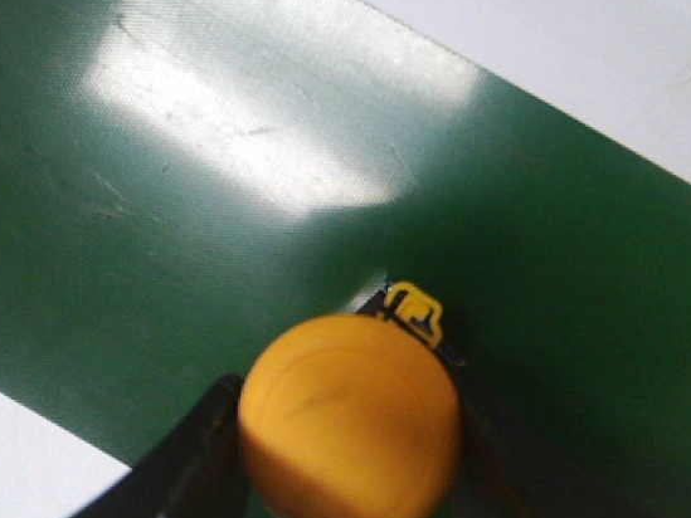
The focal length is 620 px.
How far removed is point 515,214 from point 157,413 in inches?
4.55

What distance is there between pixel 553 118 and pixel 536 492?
11.9 cm

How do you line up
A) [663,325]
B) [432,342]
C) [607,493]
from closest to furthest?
[607,493], [432,342], [663,325]

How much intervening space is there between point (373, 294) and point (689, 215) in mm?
87

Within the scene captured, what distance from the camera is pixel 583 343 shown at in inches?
6.75

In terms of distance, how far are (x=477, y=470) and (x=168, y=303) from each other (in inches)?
4.41

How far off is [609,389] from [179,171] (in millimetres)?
134

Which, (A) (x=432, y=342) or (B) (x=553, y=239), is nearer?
(A) (x=432, y=342)

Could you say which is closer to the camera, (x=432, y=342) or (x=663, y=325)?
(x=432, y=342)

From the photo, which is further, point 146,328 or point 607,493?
point 146,328

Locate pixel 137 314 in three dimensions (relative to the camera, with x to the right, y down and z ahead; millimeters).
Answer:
(-59, 16, 178)

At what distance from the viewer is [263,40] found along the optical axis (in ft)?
0.564

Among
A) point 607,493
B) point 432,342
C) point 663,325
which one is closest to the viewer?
point 607,493

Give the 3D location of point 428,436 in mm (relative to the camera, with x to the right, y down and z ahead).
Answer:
(13, 27, 94)

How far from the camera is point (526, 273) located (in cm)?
17.1

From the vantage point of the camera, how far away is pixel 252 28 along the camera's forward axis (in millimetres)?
172

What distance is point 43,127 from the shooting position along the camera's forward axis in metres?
0.178

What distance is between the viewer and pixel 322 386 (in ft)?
0.310

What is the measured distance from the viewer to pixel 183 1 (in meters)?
0.173

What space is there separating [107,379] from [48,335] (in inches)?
0.84

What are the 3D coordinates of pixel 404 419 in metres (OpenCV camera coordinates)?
(0.009, 0.024, 0.094)

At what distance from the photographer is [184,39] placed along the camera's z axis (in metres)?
0.174

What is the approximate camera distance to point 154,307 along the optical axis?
17.7 centimetres
